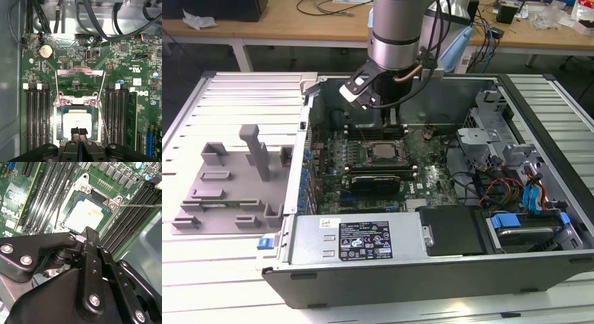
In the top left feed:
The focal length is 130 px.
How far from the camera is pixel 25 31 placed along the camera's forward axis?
8.77 inches

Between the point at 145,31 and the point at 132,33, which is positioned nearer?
the point at 132,33

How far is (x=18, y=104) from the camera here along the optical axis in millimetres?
203

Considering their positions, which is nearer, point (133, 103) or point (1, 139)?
point (1, 139)

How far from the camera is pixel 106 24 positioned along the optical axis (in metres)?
0.233

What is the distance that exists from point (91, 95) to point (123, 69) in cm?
6.7

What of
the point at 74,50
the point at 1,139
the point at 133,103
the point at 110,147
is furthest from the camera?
the point at 74,50

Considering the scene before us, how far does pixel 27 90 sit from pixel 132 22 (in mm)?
209

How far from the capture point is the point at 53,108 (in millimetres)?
212

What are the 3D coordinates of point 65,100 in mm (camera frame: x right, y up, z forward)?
(-24, -31, 209)

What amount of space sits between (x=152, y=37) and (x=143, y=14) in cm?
3.8

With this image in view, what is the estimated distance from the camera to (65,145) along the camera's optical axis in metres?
0.111

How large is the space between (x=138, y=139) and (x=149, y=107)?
55 mm

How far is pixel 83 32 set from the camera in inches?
9.01

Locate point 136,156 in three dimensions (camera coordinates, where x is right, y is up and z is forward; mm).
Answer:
(40, -55, 97)

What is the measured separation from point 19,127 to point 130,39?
230mm

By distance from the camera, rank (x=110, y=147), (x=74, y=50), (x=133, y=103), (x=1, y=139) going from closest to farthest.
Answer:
1. (x=110, y=147)
2. (x=1, y=139)
3. (x=133, y=103)
4. (x=74, y=50)

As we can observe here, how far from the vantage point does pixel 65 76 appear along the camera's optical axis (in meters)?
0.215

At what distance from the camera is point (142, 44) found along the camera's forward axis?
22.4cm

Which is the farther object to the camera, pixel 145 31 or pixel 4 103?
pixel 145 31

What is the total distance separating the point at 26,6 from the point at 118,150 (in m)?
0.252

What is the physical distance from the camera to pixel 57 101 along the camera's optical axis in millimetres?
210

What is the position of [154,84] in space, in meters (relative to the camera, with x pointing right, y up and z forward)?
(0.119, -0.006, 0.224)
